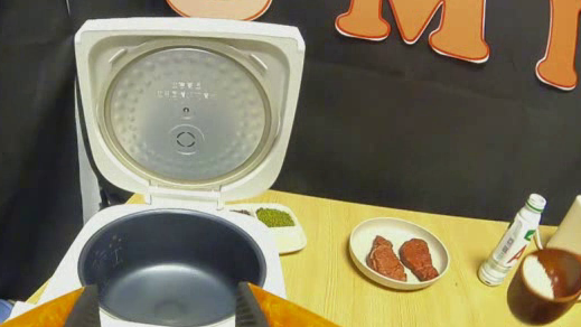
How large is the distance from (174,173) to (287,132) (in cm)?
15.1

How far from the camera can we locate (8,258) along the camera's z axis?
73.3 cm

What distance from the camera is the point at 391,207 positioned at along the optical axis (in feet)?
2.771

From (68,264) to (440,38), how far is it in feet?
2.543

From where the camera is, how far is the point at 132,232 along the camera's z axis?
0.406 m

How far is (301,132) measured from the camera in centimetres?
80.7

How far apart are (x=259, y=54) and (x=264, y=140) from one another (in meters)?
0.112

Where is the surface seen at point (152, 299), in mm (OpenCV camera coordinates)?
(-161, 199, 399)

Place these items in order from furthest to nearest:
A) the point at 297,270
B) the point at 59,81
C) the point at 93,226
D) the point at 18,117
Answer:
the point at 59,81, the point at 18,117, the point at 297,270, the point at 93,226

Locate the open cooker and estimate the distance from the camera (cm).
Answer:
(170, 277), 44.2 cm

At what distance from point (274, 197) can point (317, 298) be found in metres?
0.317

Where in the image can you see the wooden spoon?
(555, 274)

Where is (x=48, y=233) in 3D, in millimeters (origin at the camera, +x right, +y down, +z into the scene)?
(-745, 269, 925)

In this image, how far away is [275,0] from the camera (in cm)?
69.3

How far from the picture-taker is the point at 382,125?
769 millimetres

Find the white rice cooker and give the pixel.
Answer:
[170,321]

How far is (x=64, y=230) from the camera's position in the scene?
3.342 feet

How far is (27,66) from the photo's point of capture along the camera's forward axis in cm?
67.8

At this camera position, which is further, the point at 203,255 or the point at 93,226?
the point at 203,255

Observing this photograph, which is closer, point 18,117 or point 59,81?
point 18,117
